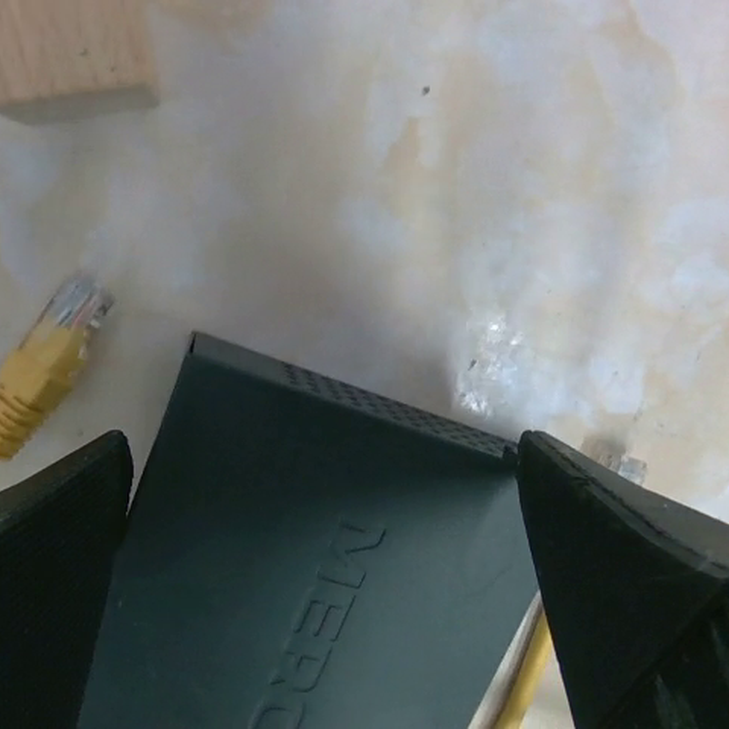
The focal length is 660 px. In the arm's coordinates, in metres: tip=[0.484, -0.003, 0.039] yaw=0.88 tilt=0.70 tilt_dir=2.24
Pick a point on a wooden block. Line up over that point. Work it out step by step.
Wooden block: pixel (56, 53)
Where the gripper would land: (325, 449)
Offset right in the image ≈ -0.049 m
Offset up in the image ≈ 0.079 m
Image right, in the arm's axes = (cos(yaw), sin(yaw)) = (cos(0.88), sin(0.88)) = (0.637, 0.771)
Image up, in the arm's axes = (-sin(yaw), cos(yaw)) = (-0.771, 0.637)
Move = offset right × image right + offset up × image up = -0.049 × (0.637, 0.771) + 0.079 × (-0.771, 0.637) = (-0.092, 0.013) m
Target = tip + move = (0.484, -0.003) + (-0.092, 0.013) = (0.392, 0.010) m
Length of the move = √((-0.092)² + 0.013²) = 0.093 m
Already lined up (within 0.02 m)? 0.093 ≥ 0.02, so no
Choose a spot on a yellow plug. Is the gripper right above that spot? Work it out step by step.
Yellow plug: pixel (47, 357)
Where the gripper would land: (325, 449)
Offset right in the image ≈ -0.060 m
Offset up in the image ≈ 0.022 m
Image right, in the arm's axes = (cos(yaw), sin(yaw)) = (cos(0.88), sin(0.88)) = (0.637, 0.771)
Image up, in the arm's axes = (-sin(yaw), cos(yaw)) = (-0.771, 0.637)
Move = offset right × image right + offset up × image up = -0.060 × (0.637, 0.771) + 0.022 × (-0.771, 0.637) = (-0.055, -0.032) m
Target = tip + move = (0.484, -0.003) + (-0.055, -0.032) = (0.429, -0.035) m
Length of the move = √((-0.055)² + (-0.032)²) = 0.064 m
Lined up (within 0.02 m)? 0.064 ≥ 0.02, so no
